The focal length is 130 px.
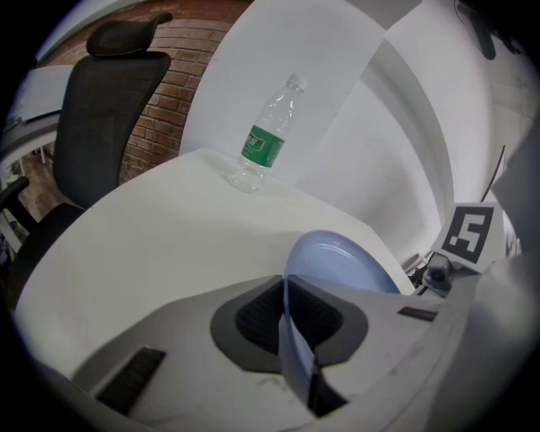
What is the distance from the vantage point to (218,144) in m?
0.334

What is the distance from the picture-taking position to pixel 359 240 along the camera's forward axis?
0.366 m

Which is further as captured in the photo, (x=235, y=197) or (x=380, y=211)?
(x=380, y=211)

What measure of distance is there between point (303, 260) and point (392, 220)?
1168mm

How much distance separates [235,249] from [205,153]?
0.953 feet

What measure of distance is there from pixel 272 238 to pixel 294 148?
11.72 inches

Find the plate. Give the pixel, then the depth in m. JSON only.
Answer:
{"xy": [338, 256], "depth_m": 0.199}

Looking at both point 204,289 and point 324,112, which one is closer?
point 204,289

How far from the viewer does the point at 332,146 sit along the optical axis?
1.685 feet

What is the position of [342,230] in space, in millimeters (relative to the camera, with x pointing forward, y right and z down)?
(354, 201, 53)

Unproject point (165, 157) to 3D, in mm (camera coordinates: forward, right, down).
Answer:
(508, -579, -295)

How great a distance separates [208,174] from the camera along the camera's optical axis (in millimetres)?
229

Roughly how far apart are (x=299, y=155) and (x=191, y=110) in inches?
13.84

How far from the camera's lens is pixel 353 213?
0.760 meters

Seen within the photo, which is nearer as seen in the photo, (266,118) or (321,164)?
(266,118)

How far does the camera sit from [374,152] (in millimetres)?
530

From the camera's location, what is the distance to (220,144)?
33.5 centimetres

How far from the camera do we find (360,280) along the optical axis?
18.1 centimetres
